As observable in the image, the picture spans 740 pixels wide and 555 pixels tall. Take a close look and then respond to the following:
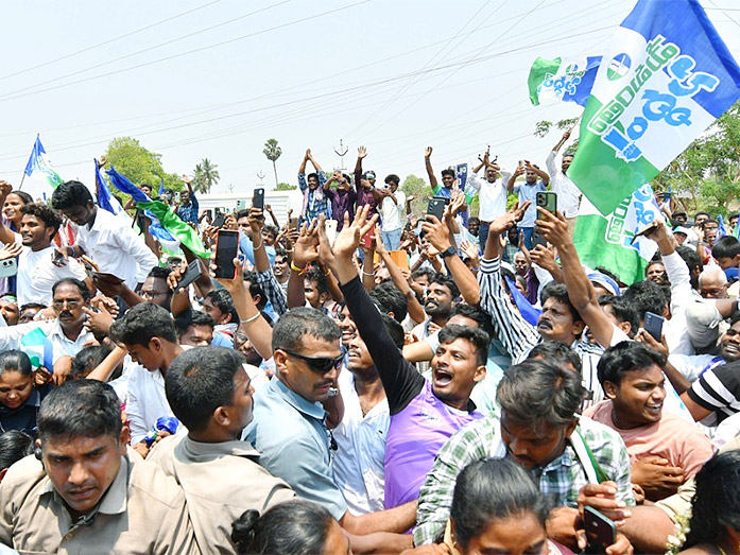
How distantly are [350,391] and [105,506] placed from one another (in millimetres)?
1532

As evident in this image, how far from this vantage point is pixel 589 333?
4.68m

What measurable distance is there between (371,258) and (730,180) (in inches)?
616

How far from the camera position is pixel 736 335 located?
4302 millimetres

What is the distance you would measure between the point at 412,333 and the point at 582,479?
3.01m

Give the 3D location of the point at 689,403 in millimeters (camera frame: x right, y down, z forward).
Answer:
(1663, 660, 3982)

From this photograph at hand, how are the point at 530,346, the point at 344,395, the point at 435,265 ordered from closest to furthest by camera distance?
the point at 344,395, the point at 530,346, the point at 435,265

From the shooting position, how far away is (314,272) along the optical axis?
6892mm

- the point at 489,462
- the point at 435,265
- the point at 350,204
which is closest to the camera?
the point at 489,462

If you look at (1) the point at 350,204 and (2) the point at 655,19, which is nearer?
(2) the point at 655,19

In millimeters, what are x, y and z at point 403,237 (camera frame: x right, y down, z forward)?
(407, -493, 9144)

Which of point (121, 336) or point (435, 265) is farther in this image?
point (435, 265)

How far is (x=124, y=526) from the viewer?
234 centimetres

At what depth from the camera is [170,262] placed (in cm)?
806

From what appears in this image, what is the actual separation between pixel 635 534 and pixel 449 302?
340cm

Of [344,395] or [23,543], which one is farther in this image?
[344,395]

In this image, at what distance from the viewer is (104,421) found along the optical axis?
238 cm

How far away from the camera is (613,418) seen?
3320mm

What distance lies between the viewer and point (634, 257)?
599 centimetres

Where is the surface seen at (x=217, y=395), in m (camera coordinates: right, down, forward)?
(-0.53, 0.41, 2.55)

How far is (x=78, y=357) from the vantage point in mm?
4505

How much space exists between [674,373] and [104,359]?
3326 mm

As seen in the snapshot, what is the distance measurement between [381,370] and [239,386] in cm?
81
